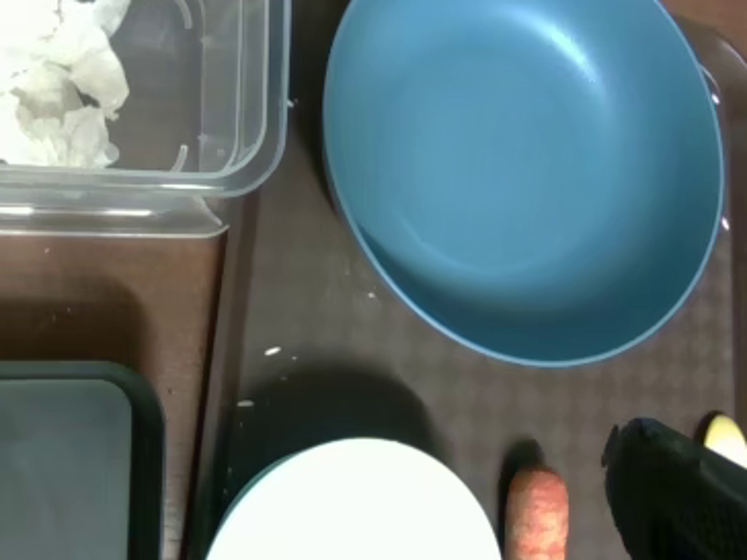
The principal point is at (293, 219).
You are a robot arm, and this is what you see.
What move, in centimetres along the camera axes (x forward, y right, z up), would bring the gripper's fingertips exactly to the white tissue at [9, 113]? (15.5, -10.7, 7.4)
